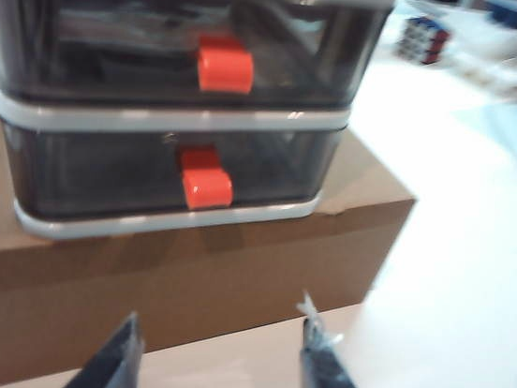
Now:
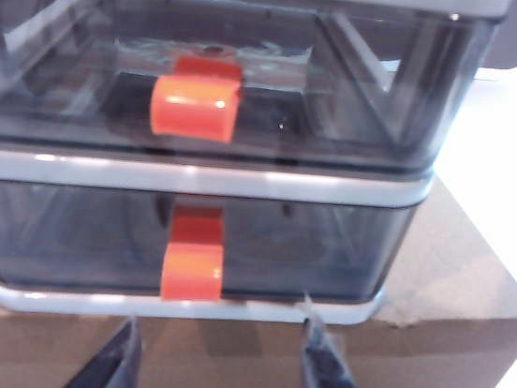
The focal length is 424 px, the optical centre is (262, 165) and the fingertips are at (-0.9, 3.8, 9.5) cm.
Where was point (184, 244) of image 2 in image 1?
[196, 170]
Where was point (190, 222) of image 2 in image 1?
[195, 154]
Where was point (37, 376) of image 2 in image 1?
[73, 292]
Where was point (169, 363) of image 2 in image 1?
[178, 263]
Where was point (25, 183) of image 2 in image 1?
[76, 132]
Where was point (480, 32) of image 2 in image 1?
[379, 18]
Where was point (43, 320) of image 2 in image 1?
[81, 244]
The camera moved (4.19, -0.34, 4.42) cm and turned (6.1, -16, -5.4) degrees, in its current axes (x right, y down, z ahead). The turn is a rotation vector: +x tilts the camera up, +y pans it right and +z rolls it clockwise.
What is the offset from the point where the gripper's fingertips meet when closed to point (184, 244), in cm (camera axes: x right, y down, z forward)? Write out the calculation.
In image 1: (196, 170)
Lens distortion: small
Without the rotation = (196, 170) rotated by (-6.1, 16, 5.4) degrees = (313, 215)
Shift in x = 313 − 184 = 129 px
Pixels from centre = 313 − 262 = 51 px
Depth = (focal length × move right − pixels from centre × move ahead) ÷ shift = (424 × 4.19 − 51 × 4.42) ÷ 129 = (1776.56 − 225.42) ÷ 129 = 1551.14 ÷ 129 = 12.0 cm
Right of the camera = (x − centre x) × depth ÷ focal length = (184 − 262) × 12.0 ÷ 424 = -2.2 cm
Down from the camera = (y − centre y) × depth ÷ focal length = (244 − 165) × 12.0 ÷ 424 = 2.2 cm
From the fingertips = (right, down, depth) − fingertips = (-2.2, 2.2, 12.0) − (-0.9, 3.8, 9.5) = (-1.3, -1.6, 2.5) cm
Between the fingers? no
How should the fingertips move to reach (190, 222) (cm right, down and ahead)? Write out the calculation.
In image 1: (195, 154)
Lens distortion: small
Without the rotation = (195, 154) rotated by (-6.1, 16, 5.4) degrees = (313, 199)
Shift in x = 313 − 190 = 123 px
Pixels from centre = 313 − 262 = 51 px
Depth = (focal length × move right − pixels from centre × move ahead) ÷ shift = (424 × 4.19 − 51 × 4.42) ÷ 123 = (1776.56 − 225.42) ÷ 123 = 1551.14 ÷ 123 = 12.6 cm
Right of the camera = (x − centre x) × depth ÷ focal length = (190 − 262) × 12.6 ÷ 424 = -2.1 cm
Down from the camera = (y − centre y) × depth ÷ focal length = (222 − 165) × 12.6 ÷ 424 = 1.7 cm
From the fingertips = (right, down, depth) − fingertips = (-2.1, 1.7, 12.6) − (-0.9, 3.8, 9.5) = (-1.2, -2.1, 3.1) cm
Between the fingers? no
